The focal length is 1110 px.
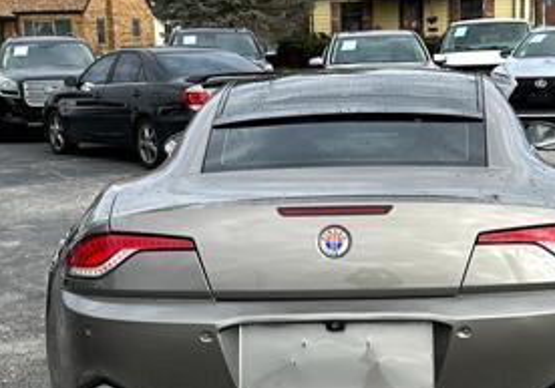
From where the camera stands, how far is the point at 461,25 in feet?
71.7

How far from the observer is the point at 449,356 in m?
3.07

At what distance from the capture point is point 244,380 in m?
3.12

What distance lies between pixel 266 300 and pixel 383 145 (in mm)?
998

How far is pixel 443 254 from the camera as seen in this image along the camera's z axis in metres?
3.11

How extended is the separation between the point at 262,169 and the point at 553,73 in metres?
12.9

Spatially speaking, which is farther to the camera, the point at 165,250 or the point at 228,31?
the point at 228,31

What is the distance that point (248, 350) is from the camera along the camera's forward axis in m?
3.12

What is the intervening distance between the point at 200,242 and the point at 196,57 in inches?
424

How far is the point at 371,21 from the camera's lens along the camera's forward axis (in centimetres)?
4949

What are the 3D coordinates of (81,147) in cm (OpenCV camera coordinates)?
(-277, -65, 1602)

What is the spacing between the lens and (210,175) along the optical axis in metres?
3.72

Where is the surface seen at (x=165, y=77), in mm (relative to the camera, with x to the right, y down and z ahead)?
(-1324, -1387, 13437)

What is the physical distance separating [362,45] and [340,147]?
15.4m

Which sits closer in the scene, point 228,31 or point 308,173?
point 308,173

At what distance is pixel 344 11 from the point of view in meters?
49.9

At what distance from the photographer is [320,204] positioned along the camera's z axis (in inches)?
128

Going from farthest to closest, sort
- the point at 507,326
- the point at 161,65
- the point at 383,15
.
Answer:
the point at 383,15 > the point at 161,65 > the point at 507,326

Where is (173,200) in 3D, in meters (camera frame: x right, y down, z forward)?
(-0.32, 0.02, 3.49)

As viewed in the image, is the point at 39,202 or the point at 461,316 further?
the point at 39,202

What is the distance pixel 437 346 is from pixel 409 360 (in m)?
0.09

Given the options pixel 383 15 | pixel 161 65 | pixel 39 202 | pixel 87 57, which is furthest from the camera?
pixel 383 15

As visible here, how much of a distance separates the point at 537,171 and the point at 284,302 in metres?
1.08
